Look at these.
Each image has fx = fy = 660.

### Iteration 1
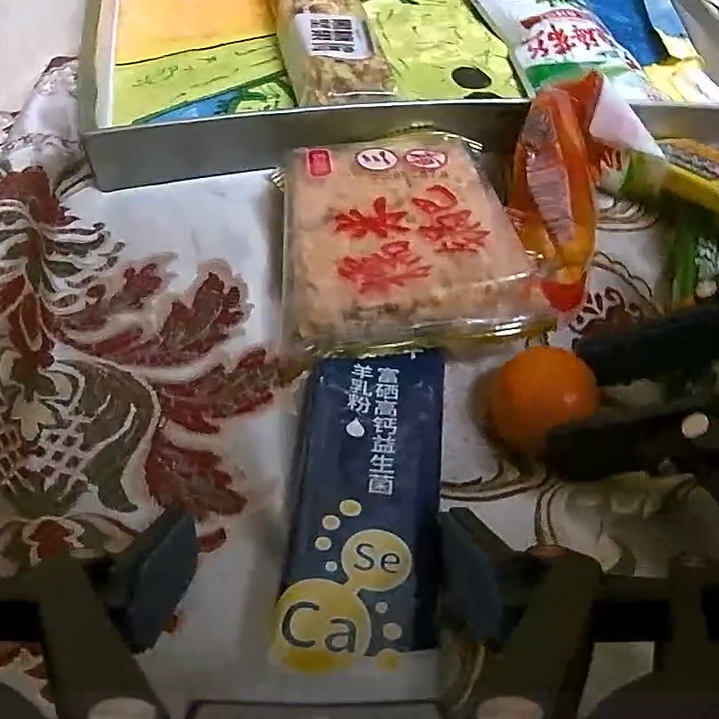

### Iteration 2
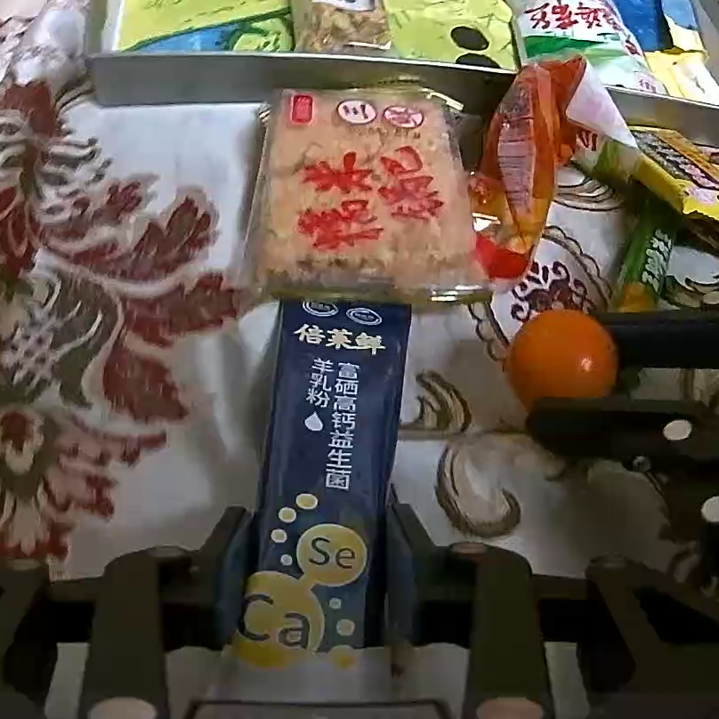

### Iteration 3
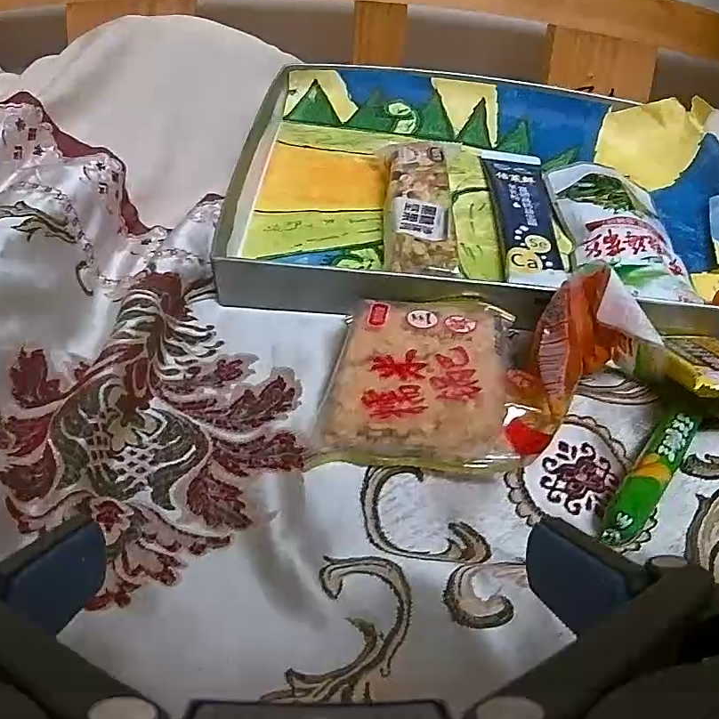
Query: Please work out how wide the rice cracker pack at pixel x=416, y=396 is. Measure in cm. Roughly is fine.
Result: 8 cm
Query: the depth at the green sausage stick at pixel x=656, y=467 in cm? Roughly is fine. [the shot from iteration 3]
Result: 24 cm
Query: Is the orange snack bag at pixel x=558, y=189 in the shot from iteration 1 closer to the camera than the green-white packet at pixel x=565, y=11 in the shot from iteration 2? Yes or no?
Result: yes
